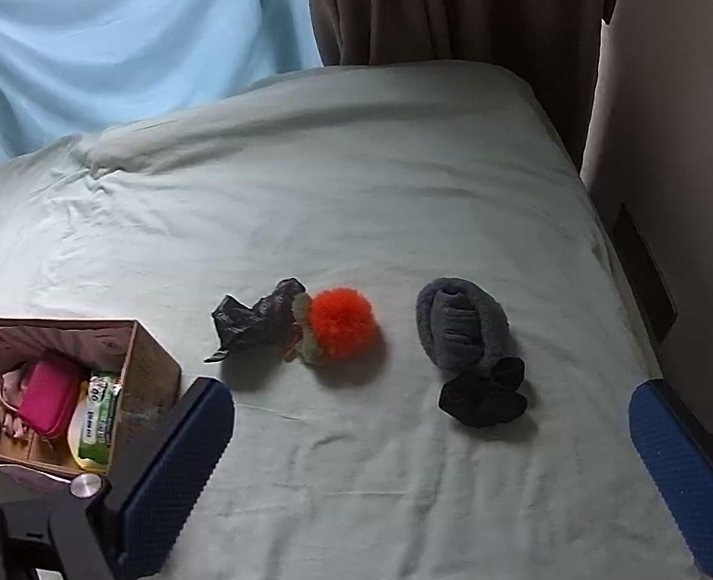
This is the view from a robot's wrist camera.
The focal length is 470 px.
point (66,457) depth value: 0.454m.
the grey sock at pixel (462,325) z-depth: 0.397m.
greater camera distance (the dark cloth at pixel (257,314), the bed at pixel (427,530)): The dark cloth.
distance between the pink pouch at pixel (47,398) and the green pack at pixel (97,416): 0.103m.
